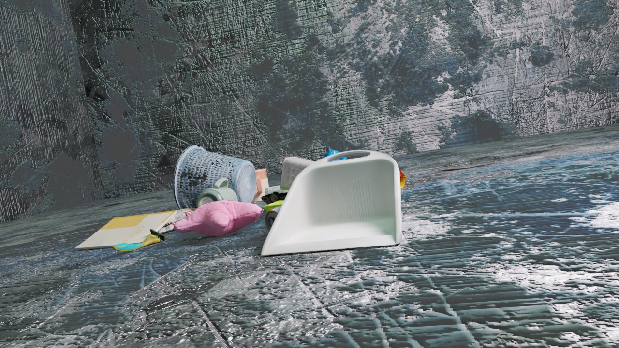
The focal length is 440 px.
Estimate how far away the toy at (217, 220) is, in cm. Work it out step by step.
Endpoints: (173, 224), (262, 212)
True size ~ 19.4 cm
Apparent size = sqrt((262 - 173)**2 + (224 - 212)**2) = 90 px
Depth = focal length * true size / apparent size = 440 * 19.4 / 90 = 94.8 cm
